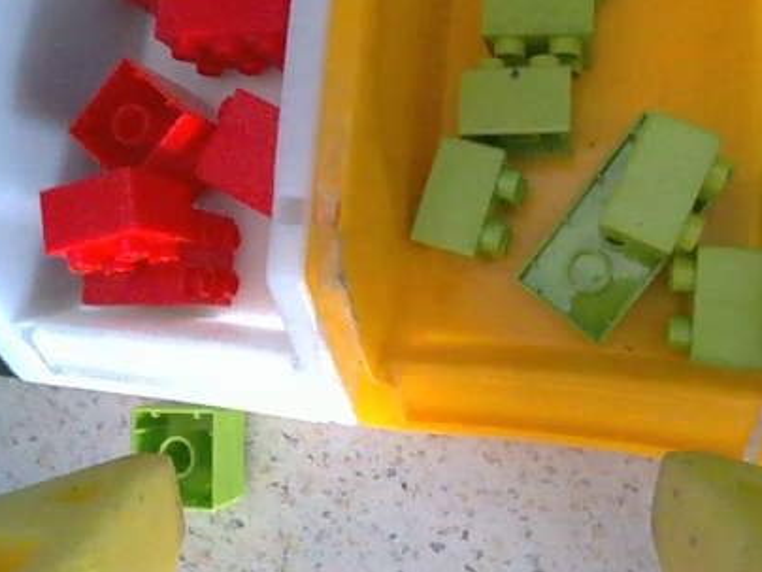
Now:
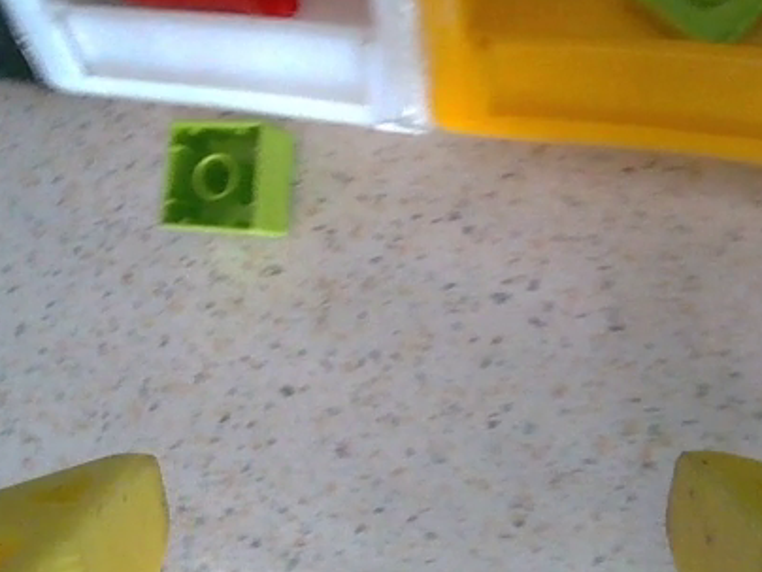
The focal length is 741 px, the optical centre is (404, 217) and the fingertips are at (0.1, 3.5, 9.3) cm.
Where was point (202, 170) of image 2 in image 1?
[166, 450]
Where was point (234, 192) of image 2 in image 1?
[195, 470]
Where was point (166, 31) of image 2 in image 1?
[122, 341]
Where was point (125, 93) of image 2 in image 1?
[88, 385]
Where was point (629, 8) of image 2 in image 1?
[521, 293]
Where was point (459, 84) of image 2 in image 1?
[376, 401]
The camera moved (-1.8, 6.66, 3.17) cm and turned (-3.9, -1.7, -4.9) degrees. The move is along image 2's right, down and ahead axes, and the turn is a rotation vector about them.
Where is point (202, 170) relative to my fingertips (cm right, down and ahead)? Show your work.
Same point in image 1: (166, 450)
Lens distortion: small
With the camera's turn undone = (166, 450) rotated by (3.9, 1.7, 4.9) degrees = (178, 374)
Shift in y = 374 - 170 = 204 px
Pixels from centre = 374 - 217 = 157 px
Depth = (focal length * move down - pixels from centre * move ahead) / shift = (741 * 6.66 - 157 * 3.17) / 204 = (4935.06 - 497.69) / 204 = 4437.37 / 204 = 21.8 cm
Right of the camera = (x - centre x) * depth / focal length = (202 - 404) * 21.8 / 741 = -5.9 cm
Down from the camera = (y - centre y) * depth / focal length = (170 - 217) * 21.8 / 741 = -1.4 cm
Offset = (right, down, depth) - fingertips = (-5.9, -1.4, 21.8) - (0.1, 3.5, 9.3) = (-6.0, -4.9, 12.5) cm
Would closing now pinch that exact spot? no
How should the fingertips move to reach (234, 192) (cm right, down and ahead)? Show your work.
Same point in image 1: (195, 470)
Lens distortion: small
With the camera's turn undone = (195, 470) rotated by (3.9, 1.7, 4.9) degrees = (204, 396)
Shift in y = 396 - 192 = 204 px
Pixels from centre = 396 - 217 = 179 px
Depth = (focal length * move down - pixels from centre * move ahead) / shift = (741 * 6.66 - 179 * 3.17) / 204 = (4935.06 - 567.43) / 204 = 4367.63 / 204 = 21.4 cm
Right of the camera = (x - centre x) * depth / focal length = (234 - 404) * 21.4 / 741 = -4.9 cm
Down from the camera = (y - centre y) * depth / focal length = (192 - 217) * 21.4 / 741 = -0.7 cm
Offset = (right, down, depth) - fingertips = (-4.9, -0.7, 21.4) - (0.1, 3.5, 9.3) = (-5.0, -4.2, 12.1) cm
Would closing now pinch that exact spot? no
